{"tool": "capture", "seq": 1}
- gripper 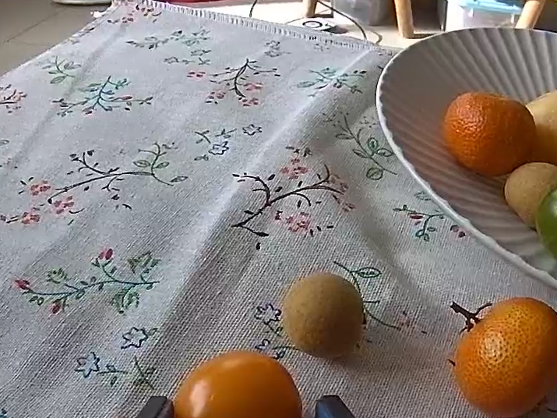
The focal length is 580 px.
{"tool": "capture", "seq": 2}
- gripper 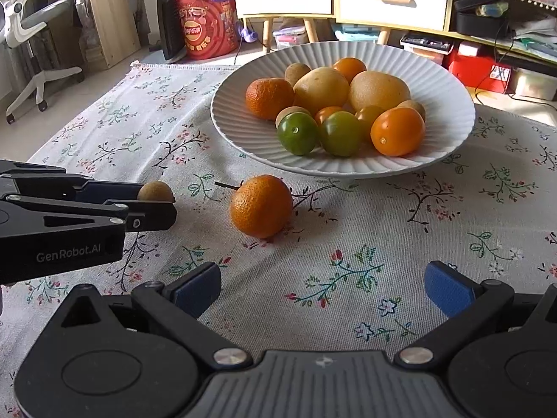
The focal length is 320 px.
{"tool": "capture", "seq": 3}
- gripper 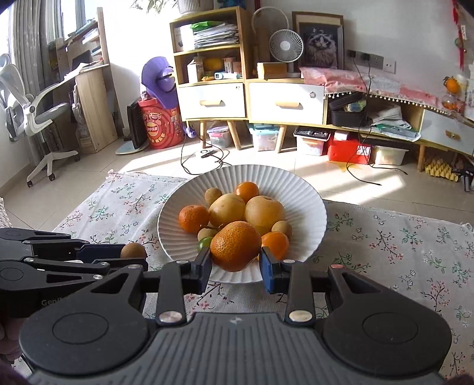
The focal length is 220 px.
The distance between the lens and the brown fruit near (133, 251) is 18.1 cm.
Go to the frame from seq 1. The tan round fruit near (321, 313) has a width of 2.7 cm.
